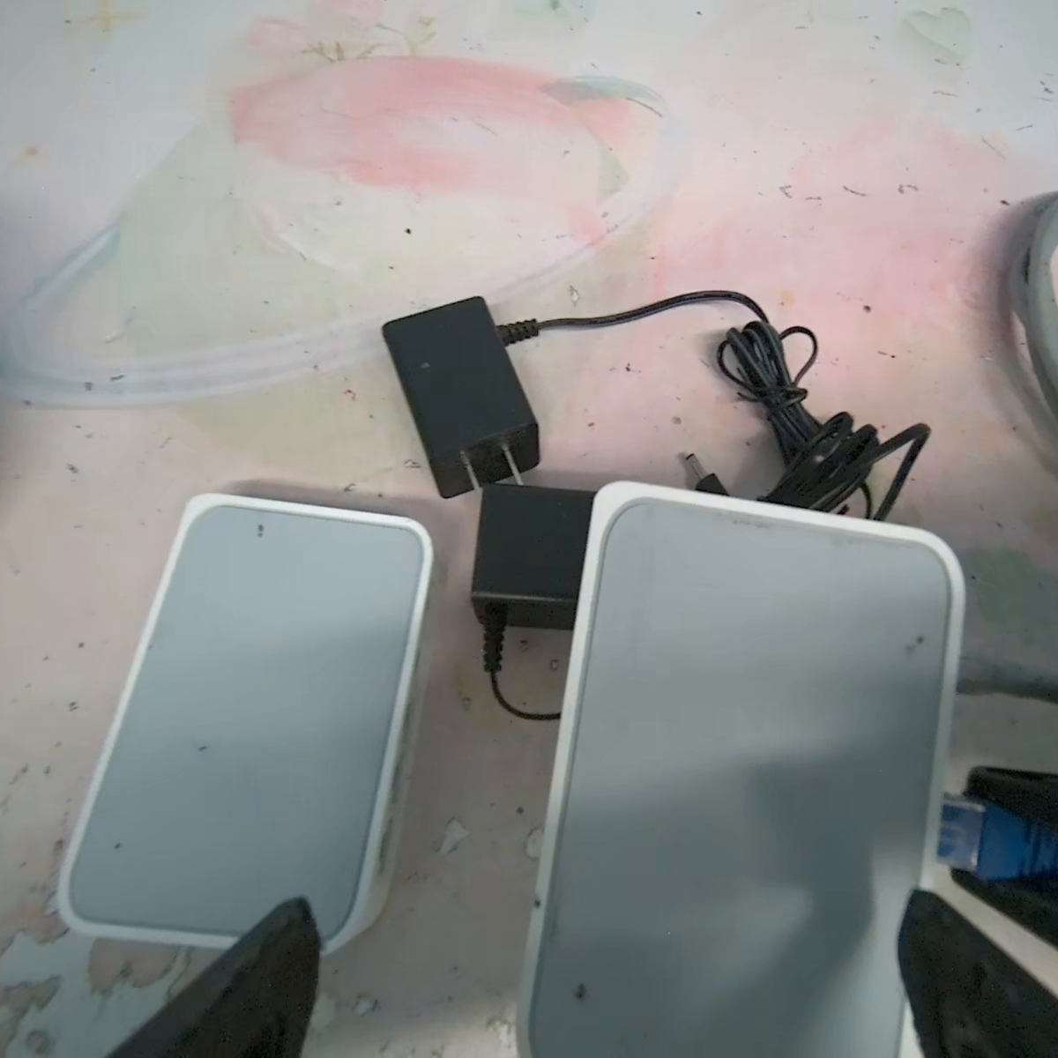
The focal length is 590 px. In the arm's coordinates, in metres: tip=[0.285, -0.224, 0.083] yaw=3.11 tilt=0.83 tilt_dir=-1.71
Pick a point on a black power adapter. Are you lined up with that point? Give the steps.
Black power adapter: pixel (463, 393)
Where the gripper would land if it went straight down: (593, 914)
Offset right in the image: about -0.036 m
Offset up in the image: about 0.129 m
Image right, in the arm's axes = (cos(yaw), sin(yaw)) = (cos(3.11), sin(3.11)) = (-1.000, 0.032)
Image up, in the arm's axes = (-sin(yaw), cos(yaw)) = (-0.032, -1.000)
Move = offset right * image right + offset up * image up = -0.036 * (-1.000, 0.032) + 0.129 * (-0.032, -1.000) = (0.032, -0.130) m
Goal = tip + move = (0.285, -0.224) + (0.032, -0.130) = (0.317, -0.354) m
Distance to move = sqrt(0.032^2 + (-0.130)^2) = 0.134 m
Lined up (within 0.02 m)? 0.134 >= 0.02, so no
